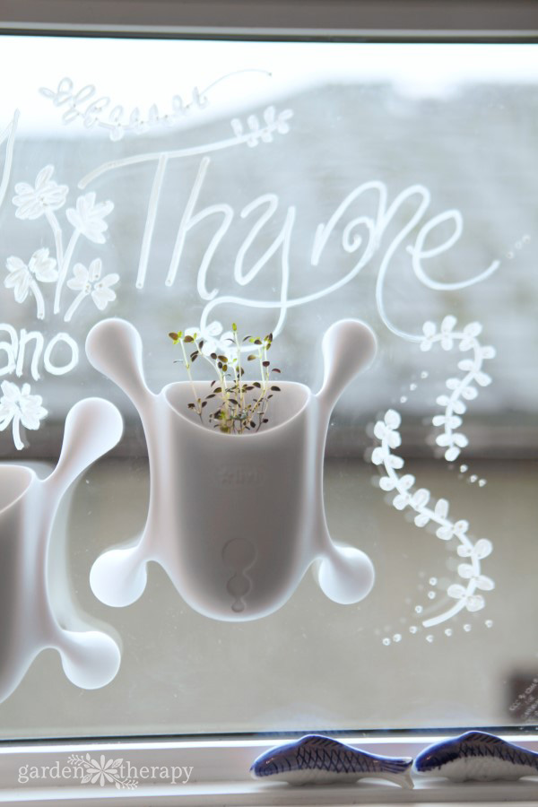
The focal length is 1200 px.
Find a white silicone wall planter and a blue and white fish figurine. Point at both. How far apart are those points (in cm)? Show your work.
White silicone wall planter: pixel (234, 489), depth ≈ 56.2 cm
Blue and white fish figurine: pixel (327, 763), depth ≈ 58.2 cm
Difference across the image ≈ 14.1 cm
Depth difference = 58.2 − 56.2 = 2.0 cm
Distance = √(difference across the image² + depth difference²) = √(14.1² + 2.0²) = 14.2 cm
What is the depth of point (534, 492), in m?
0.630
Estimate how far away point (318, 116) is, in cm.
61.2
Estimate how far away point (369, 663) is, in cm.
61.8
